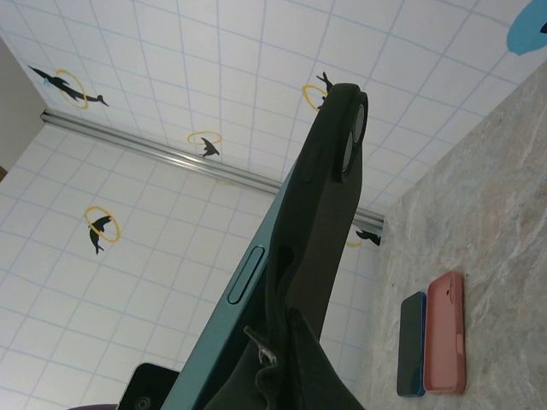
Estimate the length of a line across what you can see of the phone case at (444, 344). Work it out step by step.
Physical size ≈ 15.1 cm
Edges: (444, 273), (444, 393)
Size in pixels = 393 − 273 = 120 px
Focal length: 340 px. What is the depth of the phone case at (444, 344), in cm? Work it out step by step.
Depth = focal length × physical size / size in pixels = 340 × 15.1 / 120 = 42.8 cm
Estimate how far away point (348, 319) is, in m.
0.794
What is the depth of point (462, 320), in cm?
40.6
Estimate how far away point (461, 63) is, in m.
0.468
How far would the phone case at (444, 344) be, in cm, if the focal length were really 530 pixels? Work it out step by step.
Depth = focal length × physical size / size in pixels = 530 × 15.1 / 120 = 66.7 cm
